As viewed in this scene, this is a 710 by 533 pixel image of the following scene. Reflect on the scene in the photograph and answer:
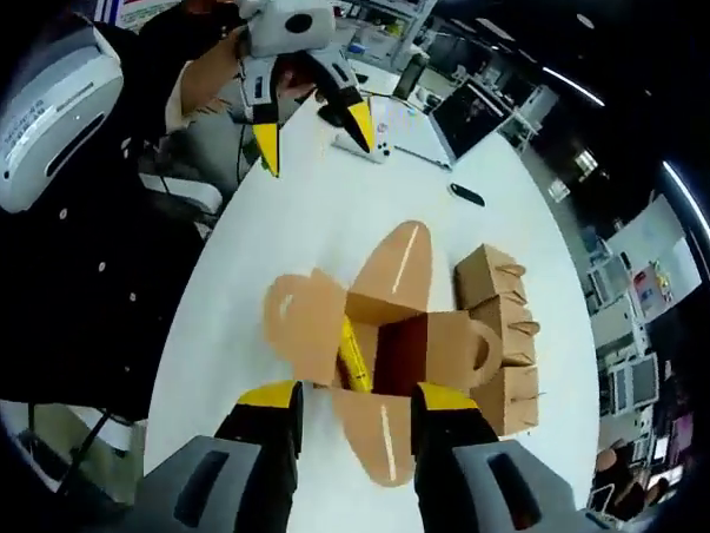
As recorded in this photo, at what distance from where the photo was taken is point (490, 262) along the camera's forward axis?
0.359 meters

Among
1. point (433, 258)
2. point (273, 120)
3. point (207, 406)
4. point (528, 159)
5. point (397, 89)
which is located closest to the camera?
point (273, 120)

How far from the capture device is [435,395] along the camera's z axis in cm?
8.8

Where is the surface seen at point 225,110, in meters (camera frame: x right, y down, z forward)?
(-0.472, -0.568, 0.681)

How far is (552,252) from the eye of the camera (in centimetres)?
69.8

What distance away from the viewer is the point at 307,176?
42.5cm

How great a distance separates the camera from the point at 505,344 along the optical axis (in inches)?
11.18

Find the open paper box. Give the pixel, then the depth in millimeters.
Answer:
[380, 343], 314 millimeters

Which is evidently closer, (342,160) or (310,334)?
(310,334)

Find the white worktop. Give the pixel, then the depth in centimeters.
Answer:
(269, 219), 35.2 centimeters

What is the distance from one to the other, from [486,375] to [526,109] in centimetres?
635.5

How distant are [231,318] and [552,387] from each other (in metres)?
0.663

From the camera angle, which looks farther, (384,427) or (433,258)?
(433,258)

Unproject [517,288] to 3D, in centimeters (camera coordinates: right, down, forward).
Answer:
(27.3, 3.6, 35.2)

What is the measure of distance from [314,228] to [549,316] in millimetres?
622

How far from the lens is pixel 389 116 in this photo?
677mm

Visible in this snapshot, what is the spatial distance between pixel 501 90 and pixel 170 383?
6.945 m

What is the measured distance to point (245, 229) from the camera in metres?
0.331

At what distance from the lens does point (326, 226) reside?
1.253 feet
